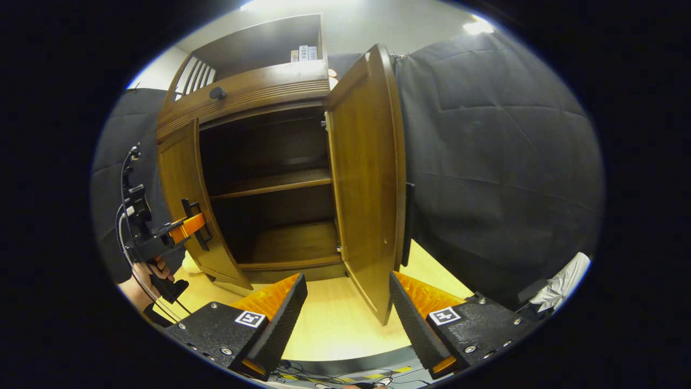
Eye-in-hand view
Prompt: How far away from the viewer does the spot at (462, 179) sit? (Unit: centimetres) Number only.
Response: 63.3

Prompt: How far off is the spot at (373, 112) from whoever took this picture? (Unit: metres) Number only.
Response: 0.157

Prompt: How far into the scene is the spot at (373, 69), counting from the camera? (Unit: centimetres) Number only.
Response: 12.6

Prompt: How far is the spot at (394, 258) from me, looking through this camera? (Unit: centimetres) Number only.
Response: 17.9

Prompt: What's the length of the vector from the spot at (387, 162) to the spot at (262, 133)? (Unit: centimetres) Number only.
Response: 66.6

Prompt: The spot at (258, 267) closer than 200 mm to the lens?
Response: no

